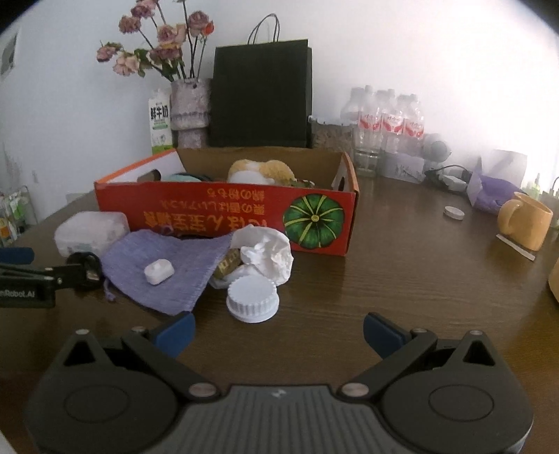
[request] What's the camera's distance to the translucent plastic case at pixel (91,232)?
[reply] Around 9.3 inches
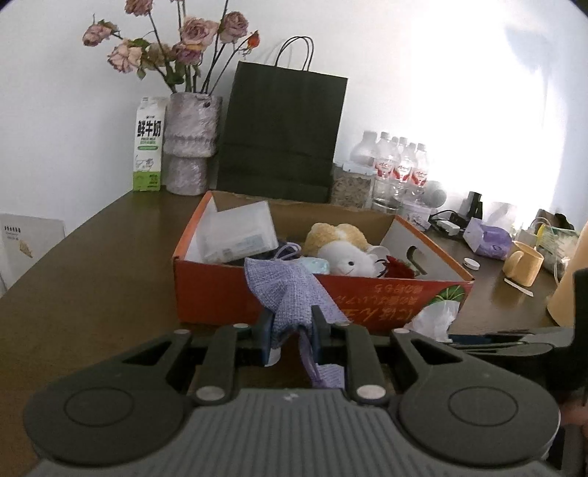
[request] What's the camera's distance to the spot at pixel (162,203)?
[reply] Around 21.3 inches
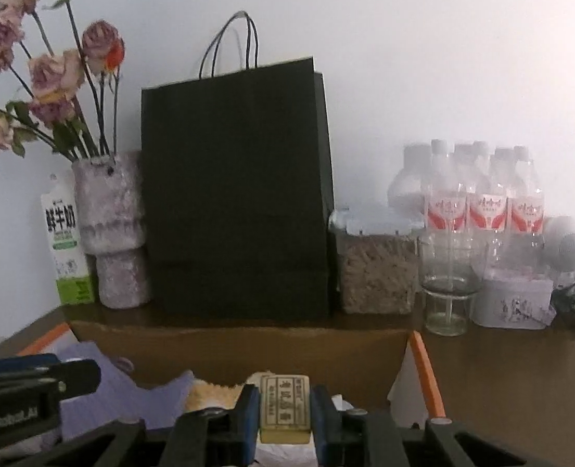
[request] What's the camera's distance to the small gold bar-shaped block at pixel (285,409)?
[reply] Around 4.5 inches
